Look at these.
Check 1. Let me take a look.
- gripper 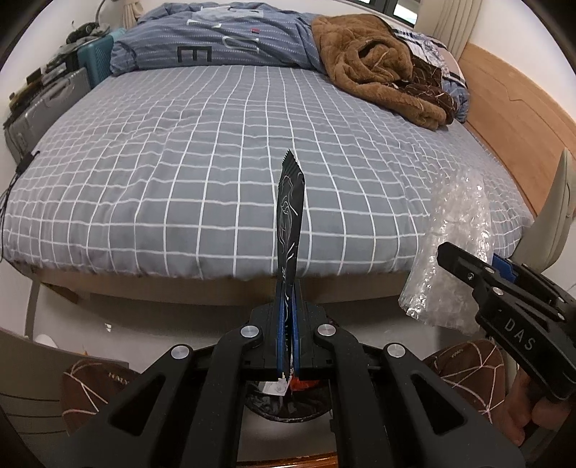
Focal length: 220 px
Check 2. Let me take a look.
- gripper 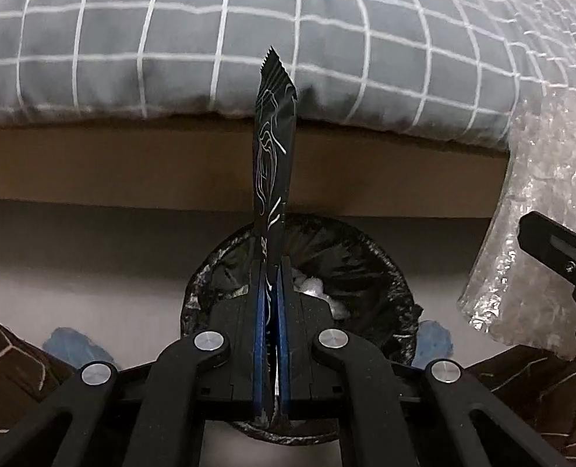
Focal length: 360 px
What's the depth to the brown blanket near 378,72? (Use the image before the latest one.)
approx. 25.0 inches
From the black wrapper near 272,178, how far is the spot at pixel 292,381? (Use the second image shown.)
approx. 3.1 inches
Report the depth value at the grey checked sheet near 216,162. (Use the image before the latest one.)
approx. 13.1 inches
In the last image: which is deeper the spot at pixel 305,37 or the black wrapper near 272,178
the spot at pixel 305,37
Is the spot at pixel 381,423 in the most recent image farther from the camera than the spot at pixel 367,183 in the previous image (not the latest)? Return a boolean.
false
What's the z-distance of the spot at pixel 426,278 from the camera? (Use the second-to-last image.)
approx. 5.5 inches
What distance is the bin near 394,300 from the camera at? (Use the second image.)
approx. 17.1 inches
